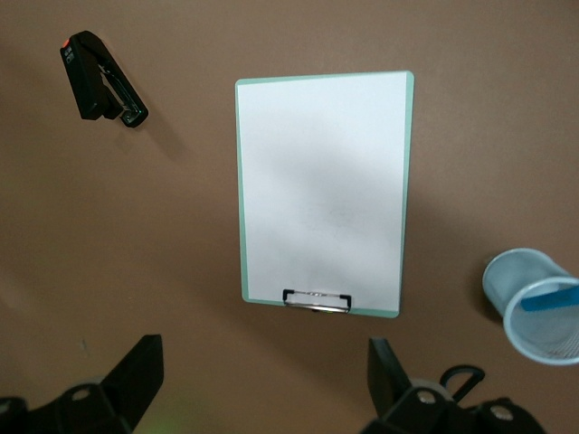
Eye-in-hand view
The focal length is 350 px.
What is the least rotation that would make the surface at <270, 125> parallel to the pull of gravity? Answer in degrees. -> 90°.
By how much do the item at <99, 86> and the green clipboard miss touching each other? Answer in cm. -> 13.2 cm.
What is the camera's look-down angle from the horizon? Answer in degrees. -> 71°.
